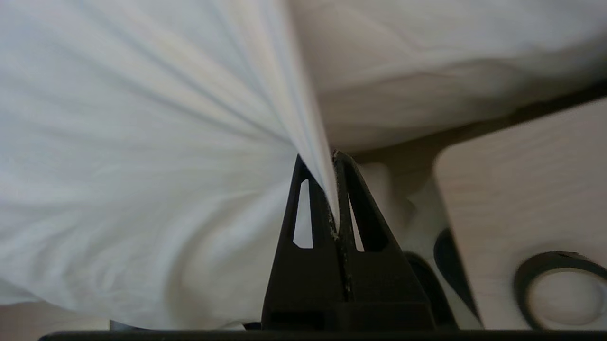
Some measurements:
Point column 514, row 254 lies at roughly 234 mm from the camera.
